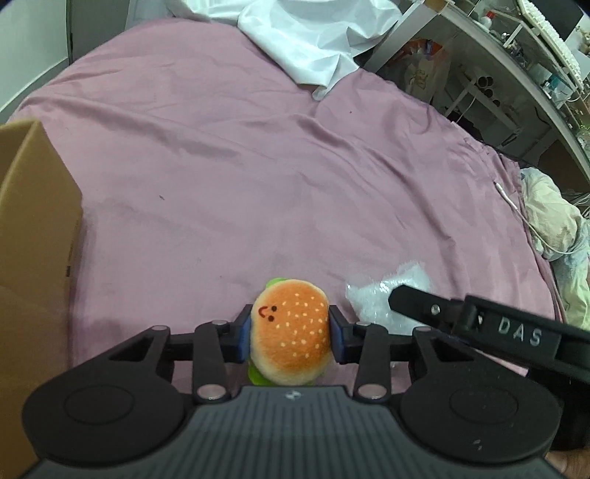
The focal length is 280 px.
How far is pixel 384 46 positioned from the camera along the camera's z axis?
0.46 meters

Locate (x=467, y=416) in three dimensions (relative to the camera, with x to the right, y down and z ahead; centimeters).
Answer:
(3.9, 3.8, 4.3)

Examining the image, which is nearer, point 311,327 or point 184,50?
point 311,327

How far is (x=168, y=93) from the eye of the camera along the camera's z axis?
0.24m

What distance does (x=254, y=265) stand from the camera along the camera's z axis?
18.0 centimetres

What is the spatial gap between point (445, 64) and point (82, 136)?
2.850ft

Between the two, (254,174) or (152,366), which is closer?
(152,366)

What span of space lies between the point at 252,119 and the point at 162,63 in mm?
165

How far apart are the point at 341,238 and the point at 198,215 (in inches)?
4.25

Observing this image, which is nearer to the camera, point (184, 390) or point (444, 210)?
point (184, 390)

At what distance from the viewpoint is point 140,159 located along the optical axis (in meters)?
0.19

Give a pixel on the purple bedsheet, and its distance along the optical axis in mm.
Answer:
[258,177], 215 mm

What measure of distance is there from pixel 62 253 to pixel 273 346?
0.432 ft

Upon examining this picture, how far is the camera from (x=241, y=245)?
0.18 metres

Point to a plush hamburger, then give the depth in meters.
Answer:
(290, 331), 0.116 meters

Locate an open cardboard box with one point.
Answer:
(33, 228)

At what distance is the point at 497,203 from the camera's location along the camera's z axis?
1.218 feet

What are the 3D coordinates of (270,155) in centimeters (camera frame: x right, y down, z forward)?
(-1.9, -7.9, 23.1)

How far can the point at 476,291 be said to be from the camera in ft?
0.76

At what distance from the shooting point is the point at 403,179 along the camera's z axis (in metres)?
0.27
